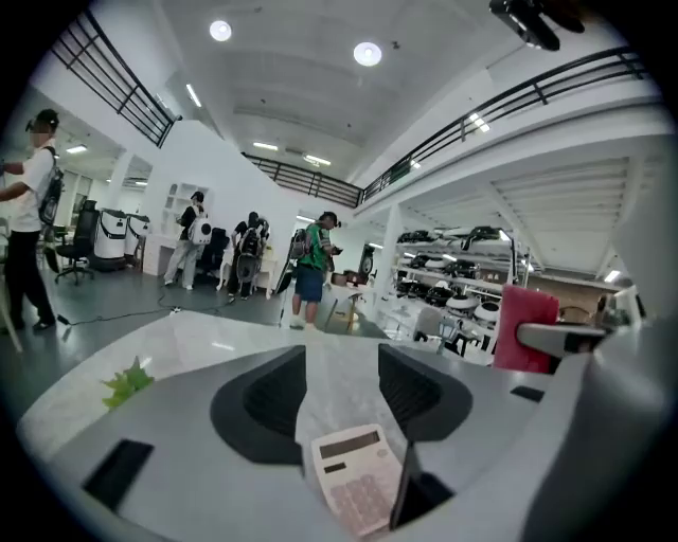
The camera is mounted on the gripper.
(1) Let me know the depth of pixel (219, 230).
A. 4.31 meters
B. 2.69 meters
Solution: B
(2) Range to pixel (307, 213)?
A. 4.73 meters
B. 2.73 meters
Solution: A
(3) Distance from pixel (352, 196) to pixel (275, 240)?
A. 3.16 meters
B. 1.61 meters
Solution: A
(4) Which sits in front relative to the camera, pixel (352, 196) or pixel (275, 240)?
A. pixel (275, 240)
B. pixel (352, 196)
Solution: A
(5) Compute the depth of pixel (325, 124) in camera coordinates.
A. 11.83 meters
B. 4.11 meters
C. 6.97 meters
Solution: B
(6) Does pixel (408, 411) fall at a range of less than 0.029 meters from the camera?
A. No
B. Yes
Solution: A
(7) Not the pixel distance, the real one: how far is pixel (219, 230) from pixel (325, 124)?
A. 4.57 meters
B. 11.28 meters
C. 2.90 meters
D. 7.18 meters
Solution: A
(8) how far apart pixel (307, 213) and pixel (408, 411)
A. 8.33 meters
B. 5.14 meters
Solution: B
